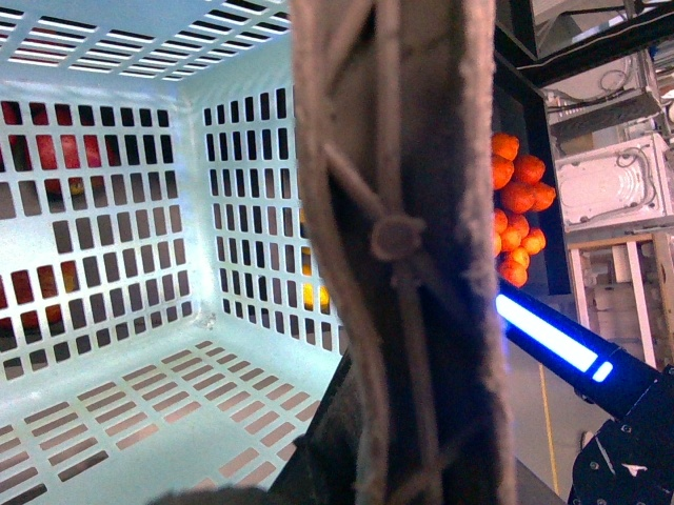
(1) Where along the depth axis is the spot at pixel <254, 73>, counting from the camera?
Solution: That's 276mm.
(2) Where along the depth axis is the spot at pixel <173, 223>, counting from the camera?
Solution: That's 337mm.
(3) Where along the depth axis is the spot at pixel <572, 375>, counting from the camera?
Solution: That's 320mm.
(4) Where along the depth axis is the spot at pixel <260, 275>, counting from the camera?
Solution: That's 328mm.
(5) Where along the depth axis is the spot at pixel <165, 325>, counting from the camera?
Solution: That's 342mm.
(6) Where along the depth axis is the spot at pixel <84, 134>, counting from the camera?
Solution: That's 281mm.
